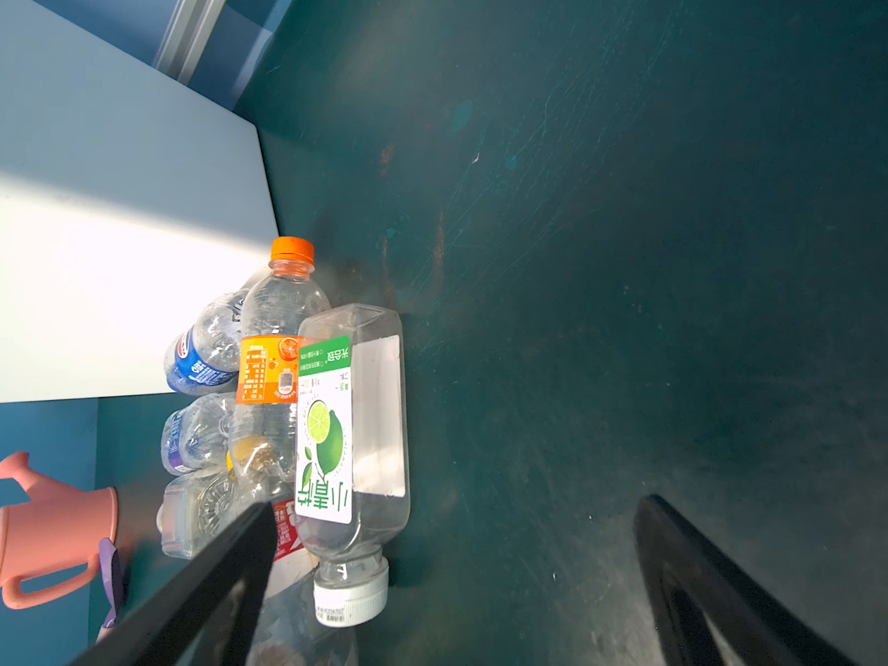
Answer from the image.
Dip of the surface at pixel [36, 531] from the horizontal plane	86 degrees
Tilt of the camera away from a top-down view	39 degrees
